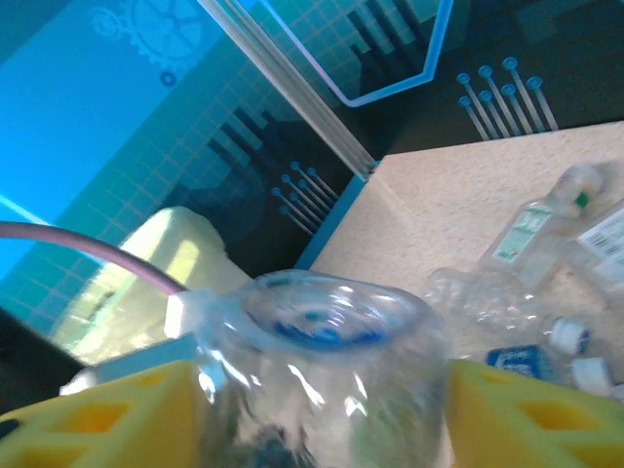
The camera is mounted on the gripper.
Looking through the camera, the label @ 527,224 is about 41 centimetres away.
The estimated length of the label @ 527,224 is 8 centimetres.
